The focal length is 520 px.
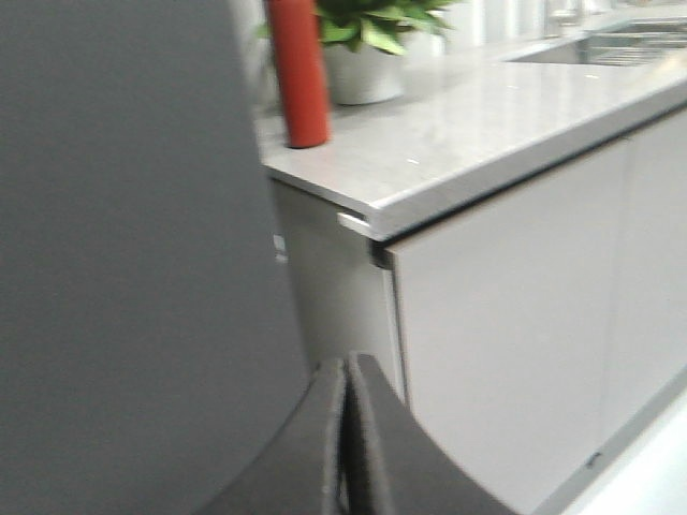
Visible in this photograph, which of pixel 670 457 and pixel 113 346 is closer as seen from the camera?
pixel 113 346

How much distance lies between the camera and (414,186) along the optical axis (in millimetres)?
644

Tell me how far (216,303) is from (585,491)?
1111 mm

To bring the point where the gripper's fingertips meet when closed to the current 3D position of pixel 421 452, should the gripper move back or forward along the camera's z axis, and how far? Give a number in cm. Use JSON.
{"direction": "back", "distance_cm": 3.9}

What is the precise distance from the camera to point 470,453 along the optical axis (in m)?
0.897

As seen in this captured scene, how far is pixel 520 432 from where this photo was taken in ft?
3.207

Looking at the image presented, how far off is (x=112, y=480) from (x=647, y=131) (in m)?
0.954

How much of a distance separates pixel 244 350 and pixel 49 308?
0.624ft

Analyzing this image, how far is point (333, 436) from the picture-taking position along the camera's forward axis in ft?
0.272

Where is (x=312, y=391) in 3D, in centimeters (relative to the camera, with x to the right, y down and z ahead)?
(-0.6, 2.6, 9.4)

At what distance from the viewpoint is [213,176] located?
490 mm

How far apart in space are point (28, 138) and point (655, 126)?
3.161 feet

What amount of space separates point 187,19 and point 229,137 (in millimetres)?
103

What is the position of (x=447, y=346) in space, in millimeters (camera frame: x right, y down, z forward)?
(146, 147, 774)

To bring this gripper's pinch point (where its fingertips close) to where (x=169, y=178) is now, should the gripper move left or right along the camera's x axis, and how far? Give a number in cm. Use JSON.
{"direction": "left", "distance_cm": 15.9}

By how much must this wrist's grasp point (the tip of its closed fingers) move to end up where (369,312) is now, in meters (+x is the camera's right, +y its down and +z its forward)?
(0.031, 0.063, 0.628)

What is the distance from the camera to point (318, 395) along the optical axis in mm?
95

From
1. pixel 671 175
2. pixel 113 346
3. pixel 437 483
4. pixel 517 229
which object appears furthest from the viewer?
pixel 671 175

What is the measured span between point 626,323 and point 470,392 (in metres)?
0.475

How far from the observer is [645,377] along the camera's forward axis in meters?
1.267

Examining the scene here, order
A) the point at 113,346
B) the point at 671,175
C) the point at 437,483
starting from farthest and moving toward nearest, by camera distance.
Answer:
the point at 671,175
the point at 113,346
the point at 437,483

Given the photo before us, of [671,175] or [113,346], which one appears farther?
[671,175]

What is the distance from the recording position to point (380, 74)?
1.052 metres

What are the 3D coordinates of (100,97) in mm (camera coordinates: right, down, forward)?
(-196, -118, 420)

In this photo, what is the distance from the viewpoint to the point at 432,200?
25.83 inches

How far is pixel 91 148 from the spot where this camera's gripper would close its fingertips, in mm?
388

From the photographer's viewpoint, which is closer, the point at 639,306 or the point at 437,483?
the point at 437,483
